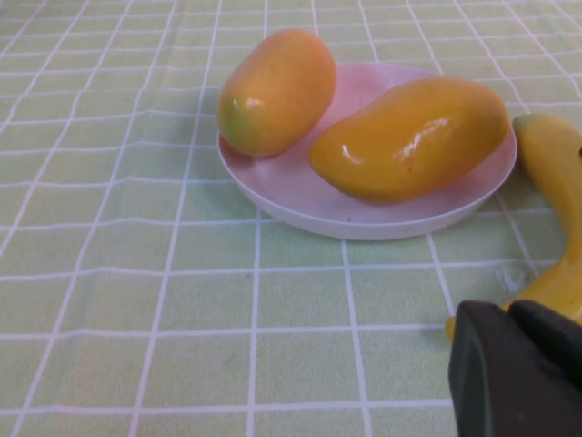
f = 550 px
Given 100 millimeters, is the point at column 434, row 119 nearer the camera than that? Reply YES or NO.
NO
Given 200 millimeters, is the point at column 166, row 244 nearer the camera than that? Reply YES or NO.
NO
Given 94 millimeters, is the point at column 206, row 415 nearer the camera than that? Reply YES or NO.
NO
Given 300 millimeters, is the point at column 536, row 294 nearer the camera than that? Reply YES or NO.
YES
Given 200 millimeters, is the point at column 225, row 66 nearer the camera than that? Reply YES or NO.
NO
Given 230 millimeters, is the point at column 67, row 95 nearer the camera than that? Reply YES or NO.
NO
